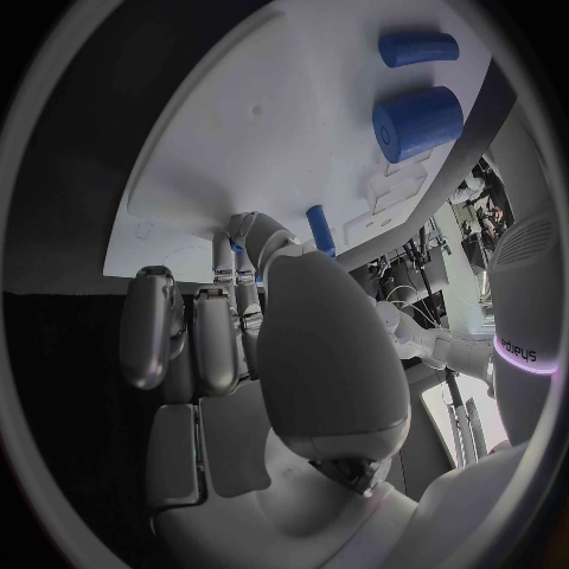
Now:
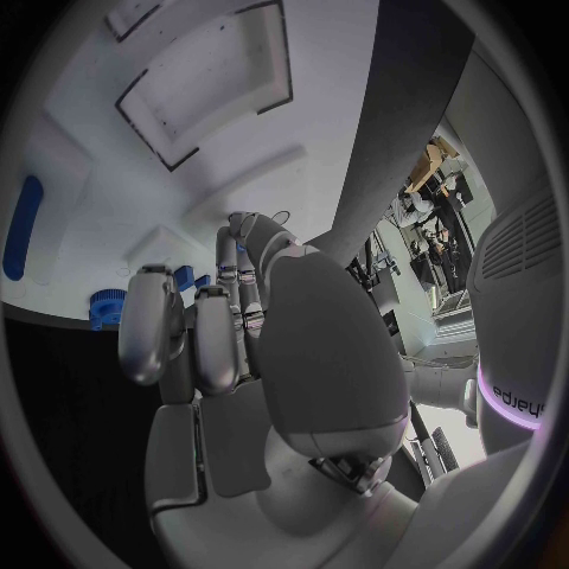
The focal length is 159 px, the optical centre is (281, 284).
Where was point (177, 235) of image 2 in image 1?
[340, 230]
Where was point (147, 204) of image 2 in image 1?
[341, 216]
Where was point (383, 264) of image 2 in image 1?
[434, 243]
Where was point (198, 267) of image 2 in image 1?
[336, 246]
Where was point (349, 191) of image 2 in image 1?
[419, 202]
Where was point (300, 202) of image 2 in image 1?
[396, 213]
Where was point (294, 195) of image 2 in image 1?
[396, 211]
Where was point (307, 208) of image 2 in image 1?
[398, 215]
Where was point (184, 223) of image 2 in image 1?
[348, 225]
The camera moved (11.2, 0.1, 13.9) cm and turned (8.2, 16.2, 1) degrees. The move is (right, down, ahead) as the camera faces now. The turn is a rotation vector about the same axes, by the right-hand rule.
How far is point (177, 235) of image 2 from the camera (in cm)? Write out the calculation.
Match in image 1: (340, 230)
Lens distortion: too large to triangulate
Depth by eye ≈ 11.8 cm
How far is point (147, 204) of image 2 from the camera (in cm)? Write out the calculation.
Match in image 1: (341, 216)
Lens distortion: too large to triangulate
Depth by eye ≈ 8.2 cm
